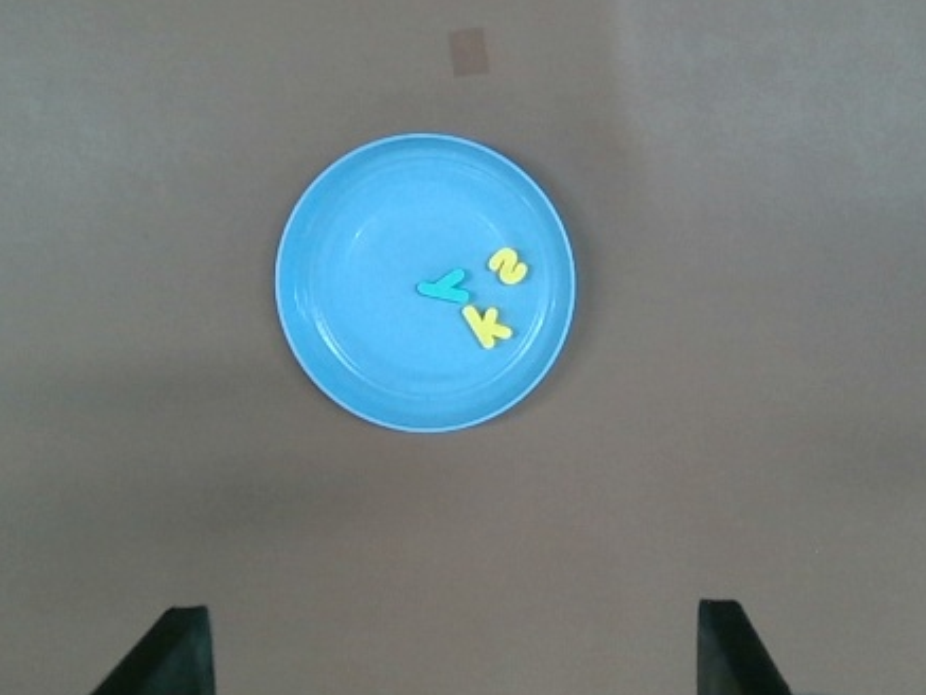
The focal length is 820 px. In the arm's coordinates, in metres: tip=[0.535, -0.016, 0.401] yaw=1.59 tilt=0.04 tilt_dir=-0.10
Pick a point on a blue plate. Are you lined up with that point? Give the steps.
Blue plate: at (416, 208)
Where the gripper would land: (499, 321)
Error right in the image ≈ -0.055 m
Error up in the image ≈ 0.077 m
Image right, in the arm's axes = (cos(yaw), sin(yaw)) = (cos(1.59), sin(1.59)) = (-0.019, 1.000)
Image up, in the arm's axes = (-sin(yaw), cos(yaw)) = (-1.000, -0.019)
Move = error right × image right + error up × image up = -0.055 × (-0.019, 1.000) + 0.077 × (-1.000, -0.019) = (-0.076, -0.056) m
Goal = tip + move = (0.535, -0.016) + (-0.076, -0.056) = (0.459, -0.072) m
Length of the move = √((-0.076)² + (-0.056)²) = 0.094 m
Lined up (within 0.02 m)? 0.094 ≥ 0.02, so no
